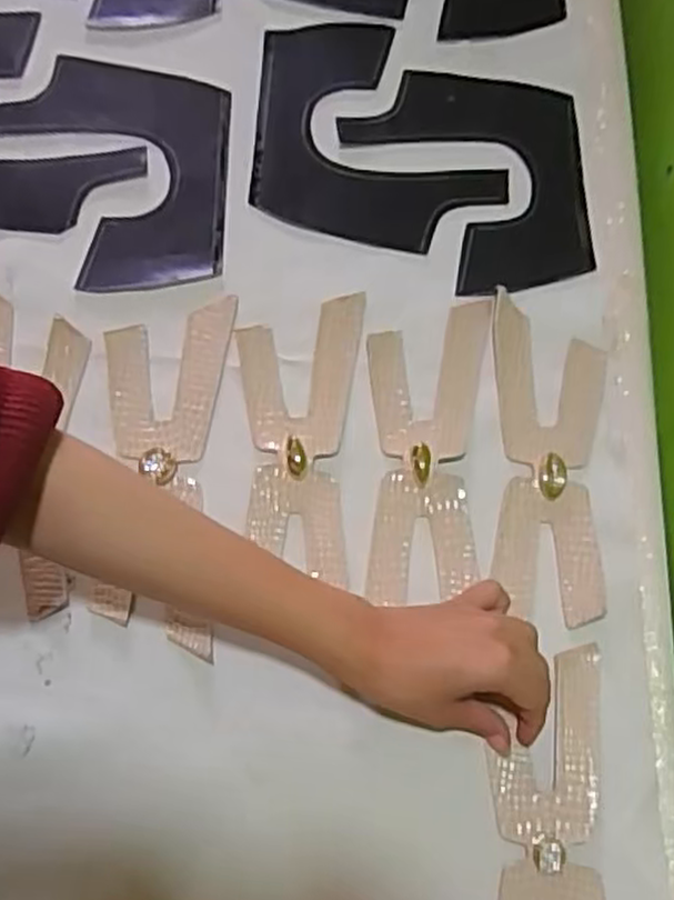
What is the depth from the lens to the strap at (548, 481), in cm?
52.3
